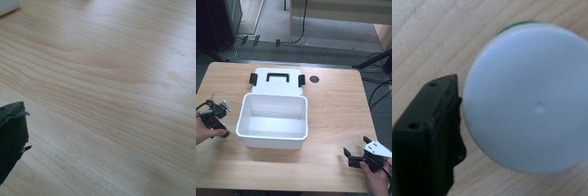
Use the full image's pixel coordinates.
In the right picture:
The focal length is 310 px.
What's the depth to point [458, 179] (cm)?
Roughly 14.8cm.

Tell me the distance from the camera to point [428, 151]. [cm]
Point [428, 151] sits about 7.1cm away.

Along the viewing direction, how far away is point [479, 182] (cm)?
Close to 14.8cm.

Is point [428, 171] nearer the camera than point [506, 188], or is it the reverse?
Pretty sure it's point [428, 171].

